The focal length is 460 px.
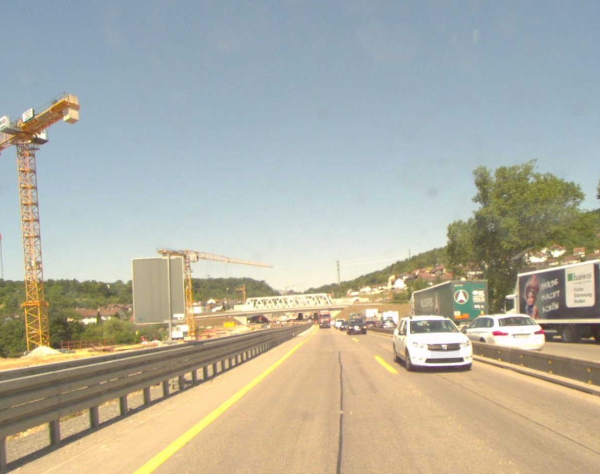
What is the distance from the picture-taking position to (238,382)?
1235cm

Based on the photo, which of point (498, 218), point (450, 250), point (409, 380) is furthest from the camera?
point (450, 250)

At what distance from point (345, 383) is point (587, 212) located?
6169 cm

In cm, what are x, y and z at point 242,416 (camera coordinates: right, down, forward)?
(-99, 315, 775)

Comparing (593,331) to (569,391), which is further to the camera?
(593,331)

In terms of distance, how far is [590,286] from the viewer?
18.7 metres

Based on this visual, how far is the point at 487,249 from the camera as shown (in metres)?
74.3

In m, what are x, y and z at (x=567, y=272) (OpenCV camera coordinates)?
(12.24, 1.62, 20.15)

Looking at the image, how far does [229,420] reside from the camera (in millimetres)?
7490

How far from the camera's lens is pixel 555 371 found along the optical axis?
8.80 m

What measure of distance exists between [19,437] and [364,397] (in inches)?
236

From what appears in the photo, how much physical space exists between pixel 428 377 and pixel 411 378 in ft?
1.53

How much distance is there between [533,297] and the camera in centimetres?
2253

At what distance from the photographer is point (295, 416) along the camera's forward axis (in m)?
7.38

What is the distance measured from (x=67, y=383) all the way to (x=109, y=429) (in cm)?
169

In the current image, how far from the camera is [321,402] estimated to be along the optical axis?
8660 mm

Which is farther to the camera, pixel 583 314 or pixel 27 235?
pixel 27 235

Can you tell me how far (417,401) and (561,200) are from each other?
6579 cm

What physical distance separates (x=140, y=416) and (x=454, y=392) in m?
6.23

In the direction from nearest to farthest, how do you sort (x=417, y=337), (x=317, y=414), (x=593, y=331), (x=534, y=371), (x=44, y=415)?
(x=44, y=415), (x=317, y=414), (x=534, y=371), (x=417, y=337), (x=593, y=331)

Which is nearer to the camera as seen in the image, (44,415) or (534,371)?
(44,415)

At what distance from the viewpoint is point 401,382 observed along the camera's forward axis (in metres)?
10.7

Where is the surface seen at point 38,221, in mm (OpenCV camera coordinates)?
(-39652, -1778, 75320)
